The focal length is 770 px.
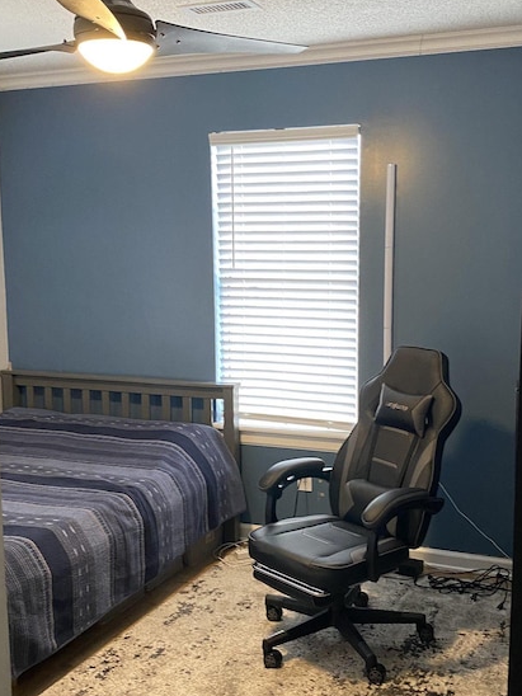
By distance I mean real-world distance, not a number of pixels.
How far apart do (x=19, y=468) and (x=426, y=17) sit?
2.71 metres

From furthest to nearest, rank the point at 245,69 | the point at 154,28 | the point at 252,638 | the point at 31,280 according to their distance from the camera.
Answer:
the point at 31,280, the point at 245,69, the point at 252,638, the point at 154,28

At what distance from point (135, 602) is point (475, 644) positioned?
60.7 inches

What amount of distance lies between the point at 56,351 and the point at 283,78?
6.86 feet

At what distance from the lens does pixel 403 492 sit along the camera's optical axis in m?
2.93

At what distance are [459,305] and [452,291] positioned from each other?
75 mm

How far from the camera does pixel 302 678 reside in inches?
112

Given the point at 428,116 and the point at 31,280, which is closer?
the point at 428,116

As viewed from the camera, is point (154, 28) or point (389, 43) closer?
point (154, 28)

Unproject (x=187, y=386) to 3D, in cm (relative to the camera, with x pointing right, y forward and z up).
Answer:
(-41, 433, -22)

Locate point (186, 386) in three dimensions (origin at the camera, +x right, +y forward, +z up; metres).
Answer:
(-0.41, 4.34, -0.22)

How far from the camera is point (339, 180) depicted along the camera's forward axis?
13.0ft

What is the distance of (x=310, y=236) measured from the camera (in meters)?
4.06

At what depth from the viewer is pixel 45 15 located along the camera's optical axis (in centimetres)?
342

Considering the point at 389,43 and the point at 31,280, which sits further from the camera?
the point at 31,280

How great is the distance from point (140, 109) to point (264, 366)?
1.56m

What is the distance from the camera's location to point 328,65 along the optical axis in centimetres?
390

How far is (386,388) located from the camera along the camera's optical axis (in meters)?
3.40

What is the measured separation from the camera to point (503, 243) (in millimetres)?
3637

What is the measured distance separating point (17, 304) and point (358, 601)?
9.21 ft

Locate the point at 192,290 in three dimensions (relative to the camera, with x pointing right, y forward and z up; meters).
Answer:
(-0.38, 4.34, 0.32)

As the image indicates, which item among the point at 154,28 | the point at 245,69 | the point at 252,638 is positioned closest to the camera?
the point at 154,28

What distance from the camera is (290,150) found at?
4052 millimetres
